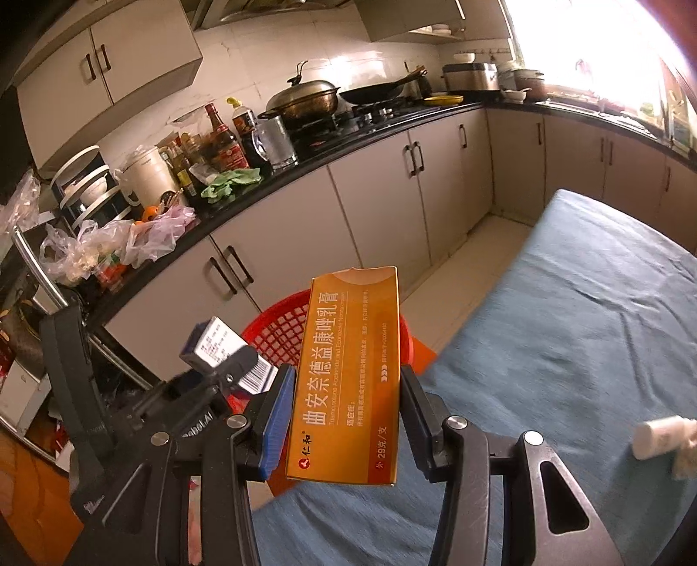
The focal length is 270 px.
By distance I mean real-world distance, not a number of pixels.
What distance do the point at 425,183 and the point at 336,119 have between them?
455mm

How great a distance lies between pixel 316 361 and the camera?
11.4 cm

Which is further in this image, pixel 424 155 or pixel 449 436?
pixel 424 155

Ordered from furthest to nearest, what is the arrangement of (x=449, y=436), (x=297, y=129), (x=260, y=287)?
(x=297, y=129)
(x=260, y=287)
(x=449, y=436)

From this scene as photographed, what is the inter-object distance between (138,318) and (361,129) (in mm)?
927

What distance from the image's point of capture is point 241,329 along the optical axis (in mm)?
767

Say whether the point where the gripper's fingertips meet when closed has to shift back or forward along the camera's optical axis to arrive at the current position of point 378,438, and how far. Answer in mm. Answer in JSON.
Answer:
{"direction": "back", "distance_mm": 38}

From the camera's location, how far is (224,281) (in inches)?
26.49

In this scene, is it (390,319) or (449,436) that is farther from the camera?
(390,319)

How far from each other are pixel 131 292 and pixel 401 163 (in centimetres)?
96.4

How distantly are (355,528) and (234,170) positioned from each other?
847mm

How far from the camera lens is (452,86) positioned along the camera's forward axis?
1091mm

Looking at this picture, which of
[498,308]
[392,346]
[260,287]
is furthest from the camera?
[260,287]

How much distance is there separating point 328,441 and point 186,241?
24.82 inches

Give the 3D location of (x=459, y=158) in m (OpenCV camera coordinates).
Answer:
(0.566, -0.690, 1.082)

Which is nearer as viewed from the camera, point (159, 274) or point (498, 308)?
point (498, 308)

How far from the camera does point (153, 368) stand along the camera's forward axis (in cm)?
62.1

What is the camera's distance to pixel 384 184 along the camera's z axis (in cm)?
87.7

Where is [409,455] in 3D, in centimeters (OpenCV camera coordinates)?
(4.7, 11.1, 16.4)

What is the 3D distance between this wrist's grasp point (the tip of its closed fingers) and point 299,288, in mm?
734

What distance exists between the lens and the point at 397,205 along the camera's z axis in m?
0.960

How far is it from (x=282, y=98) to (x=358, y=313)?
101.0 cm

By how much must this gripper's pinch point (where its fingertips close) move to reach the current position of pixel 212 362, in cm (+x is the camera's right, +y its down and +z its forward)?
(-9.4, 0.8, 4.1)

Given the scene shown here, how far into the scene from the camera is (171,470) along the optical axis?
0.052 meters

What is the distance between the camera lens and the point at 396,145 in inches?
32.82

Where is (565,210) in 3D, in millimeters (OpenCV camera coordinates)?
(351, -141, 296)

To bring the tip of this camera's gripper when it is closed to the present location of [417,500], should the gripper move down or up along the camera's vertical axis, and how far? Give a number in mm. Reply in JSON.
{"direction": "down", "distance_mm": 99}
